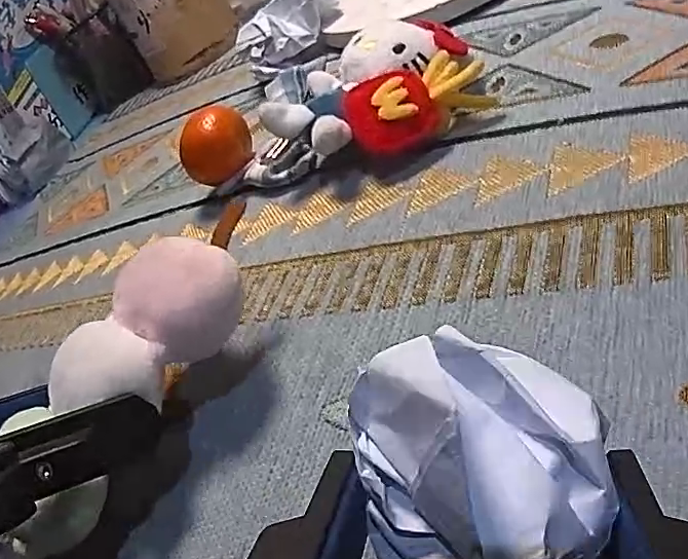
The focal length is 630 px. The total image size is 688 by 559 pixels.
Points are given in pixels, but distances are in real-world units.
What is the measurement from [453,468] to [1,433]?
0.14 metres

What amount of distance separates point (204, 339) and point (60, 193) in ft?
1.23

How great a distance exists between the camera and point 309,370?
198mm

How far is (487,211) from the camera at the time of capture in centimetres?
21.0

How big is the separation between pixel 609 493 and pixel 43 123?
569mm

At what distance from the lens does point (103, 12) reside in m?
0.55

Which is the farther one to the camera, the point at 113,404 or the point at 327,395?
the point at 327,395

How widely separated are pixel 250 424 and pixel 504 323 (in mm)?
85

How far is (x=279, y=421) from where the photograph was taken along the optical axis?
0.19 m

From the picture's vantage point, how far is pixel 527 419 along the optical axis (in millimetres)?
100

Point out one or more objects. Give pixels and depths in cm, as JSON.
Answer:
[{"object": "crumpled paper ball", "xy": [484, 481], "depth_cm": 9.3}]

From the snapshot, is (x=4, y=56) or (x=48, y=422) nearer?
(x=48, y=422)

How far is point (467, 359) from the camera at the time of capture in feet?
0.35

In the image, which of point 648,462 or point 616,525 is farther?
point 648,462

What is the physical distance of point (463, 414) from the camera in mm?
100

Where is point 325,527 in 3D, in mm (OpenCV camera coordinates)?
(-4, 38, 93)

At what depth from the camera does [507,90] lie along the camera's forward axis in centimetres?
26.4

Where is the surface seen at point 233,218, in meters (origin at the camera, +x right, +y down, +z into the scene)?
(-0.051, -0.027, 0.284)
